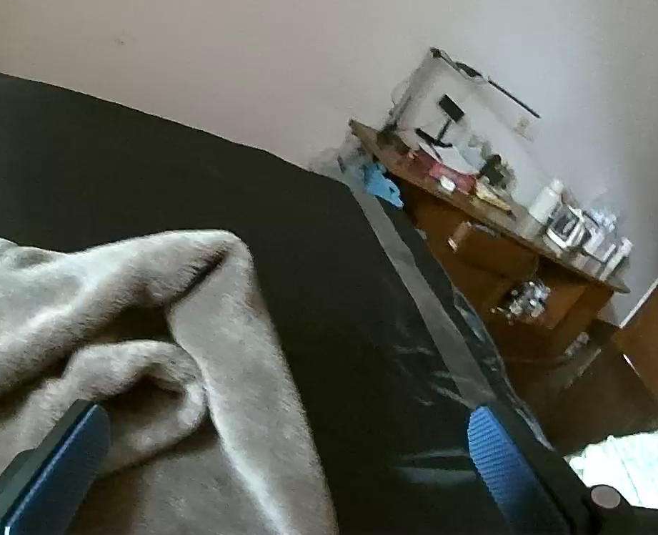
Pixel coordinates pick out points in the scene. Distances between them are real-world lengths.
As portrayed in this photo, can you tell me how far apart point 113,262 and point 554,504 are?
199 millimetres

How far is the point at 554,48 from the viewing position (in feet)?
6.29

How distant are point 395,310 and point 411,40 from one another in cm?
170.1

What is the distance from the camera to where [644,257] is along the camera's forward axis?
3.23 m

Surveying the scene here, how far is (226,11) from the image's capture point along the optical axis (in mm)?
1472

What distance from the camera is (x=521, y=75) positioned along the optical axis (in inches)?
77.79

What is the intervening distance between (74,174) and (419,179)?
1.46m

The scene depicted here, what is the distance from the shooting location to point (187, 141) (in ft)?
1.70

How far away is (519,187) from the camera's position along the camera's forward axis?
2413 mm

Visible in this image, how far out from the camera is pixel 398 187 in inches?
67.76

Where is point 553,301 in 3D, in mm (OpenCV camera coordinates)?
(1361, 204, 2444)

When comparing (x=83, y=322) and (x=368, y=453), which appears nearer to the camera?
(x=83, y=322)

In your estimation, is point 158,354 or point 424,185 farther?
point 424,185

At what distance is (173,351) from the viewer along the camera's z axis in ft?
0.63

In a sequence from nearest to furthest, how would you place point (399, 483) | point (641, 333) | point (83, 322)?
point (83, 322)
point (399, 483)
point (641, 333)

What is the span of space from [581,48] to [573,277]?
4.318 ft

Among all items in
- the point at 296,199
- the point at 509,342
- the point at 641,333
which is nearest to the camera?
the point at 296,199

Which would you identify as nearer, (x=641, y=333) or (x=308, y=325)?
(x=308, y=325)

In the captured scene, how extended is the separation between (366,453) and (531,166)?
8.113 feet

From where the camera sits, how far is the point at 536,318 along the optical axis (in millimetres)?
2373

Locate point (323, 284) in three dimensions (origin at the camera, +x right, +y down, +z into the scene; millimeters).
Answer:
(-5, 15, 409)

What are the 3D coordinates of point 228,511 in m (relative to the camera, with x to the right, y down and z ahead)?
(-0.045, 0.115, 0.182)

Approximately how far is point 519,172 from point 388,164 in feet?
3.71
